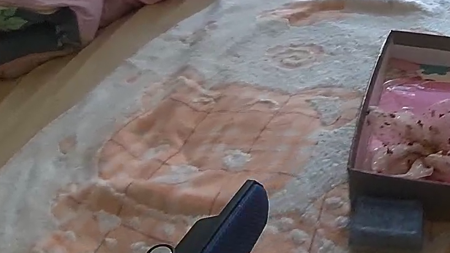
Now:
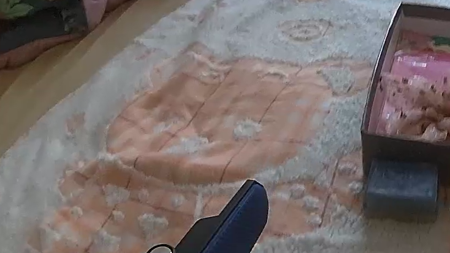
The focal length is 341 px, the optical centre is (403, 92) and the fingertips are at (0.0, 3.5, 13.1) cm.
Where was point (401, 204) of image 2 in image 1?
[387, 239]
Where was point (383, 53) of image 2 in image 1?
[372, 82]
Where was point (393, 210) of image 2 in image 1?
[379, 245]
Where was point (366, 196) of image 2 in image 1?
[352, 231]
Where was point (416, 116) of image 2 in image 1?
[402, 152]
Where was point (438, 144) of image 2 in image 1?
[424, 181]
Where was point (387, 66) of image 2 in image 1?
[376, 96]
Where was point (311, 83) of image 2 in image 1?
[300, 112]
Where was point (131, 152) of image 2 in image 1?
[122, 178]
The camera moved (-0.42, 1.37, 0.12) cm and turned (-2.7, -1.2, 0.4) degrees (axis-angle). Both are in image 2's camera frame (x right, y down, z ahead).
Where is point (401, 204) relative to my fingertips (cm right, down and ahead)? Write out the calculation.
Same point in image 1: (387, 239)
Lens distortion: too large to triangulate
Depth by eye ~ 18.4 cm
Right of the camera ~ -0.1 cm
Down from the camera ~ 6.3 cm
Offset = (right, down, depth) - fingertips = (-0.1, 6.3, 18.4) - (0.0, 3.5, 13.1) = (-0.1, 2.8, 5.3) cm
If I closed now, would that point be between the fingertips? no
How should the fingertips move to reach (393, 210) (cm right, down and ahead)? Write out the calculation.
Same point in image 1: (379, 245)
Lens distortion: too large to triangulate
Depth by eye ~ 18.6 cm
Right of the camera ~ -0.5 cm
Down from the camera ~ 6.8 cm
Offset = (right, down, depth) - fingertips = (-0.5, 6.8, 18.6) - (0.0, 3.5, 13.1) = (-0.5, 3.3, 5.5) cm
If I closed now, would that point be between the fingertips? no
